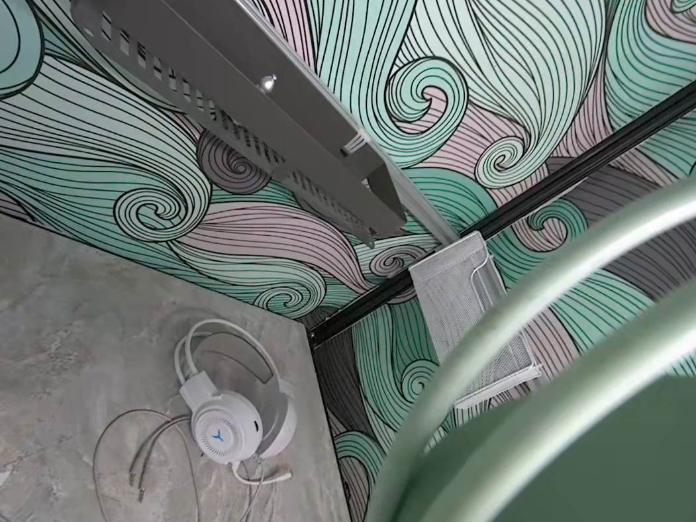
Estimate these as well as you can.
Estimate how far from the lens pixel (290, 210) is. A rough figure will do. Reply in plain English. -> Around 77 cm.
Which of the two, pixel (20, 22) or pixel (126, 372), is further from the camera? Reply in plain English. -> Pixel (126, 372) is the farther one.
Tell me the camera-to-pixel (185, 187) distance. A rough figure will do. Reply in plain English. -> Depth: 68 cm.
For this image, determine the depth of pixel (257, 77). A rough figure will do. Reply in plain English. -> The depth is 52 cm.
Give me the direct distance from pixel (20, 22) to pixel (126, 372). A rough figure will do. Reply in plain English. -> Estimated: 38 cm.
